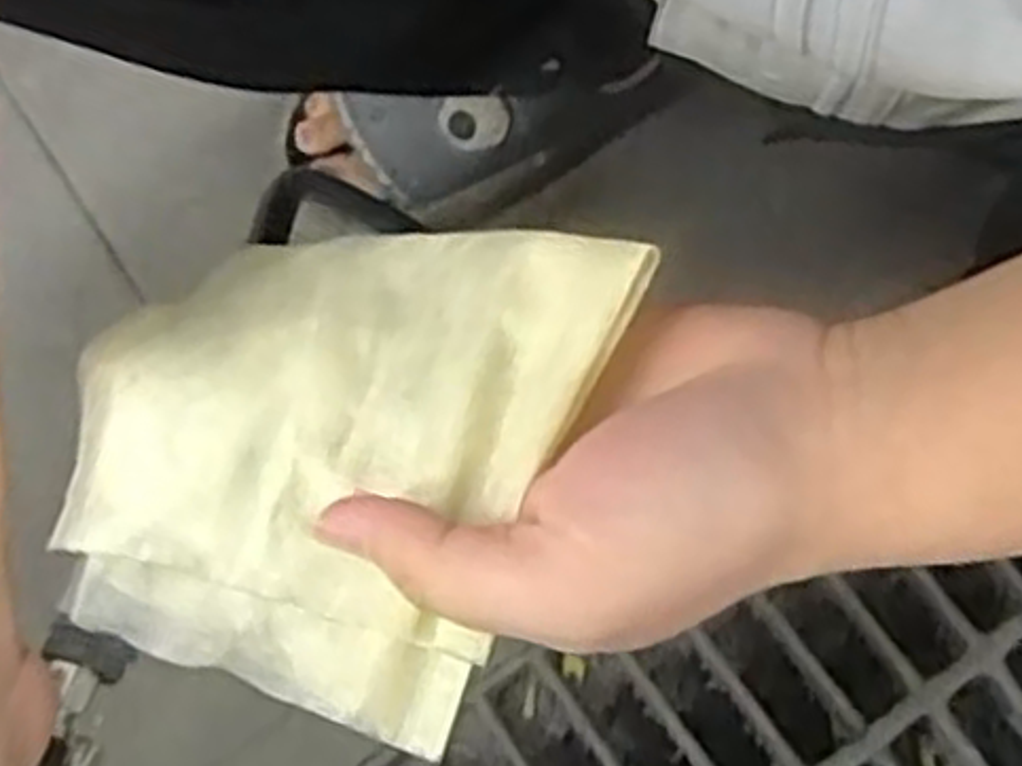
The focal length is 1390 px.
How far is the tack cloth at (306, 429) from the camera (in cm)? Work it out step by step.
Edge pixels: (578, 233), (375, 739)
Real span ≈ 13.9 cm
Apparent span = √((578 - 375)² + (739 - 233)²) = 545 px
Distance from the camera = focal length × real span / apparent span = 1390 × 13.9 / 545 = 35.5 cm
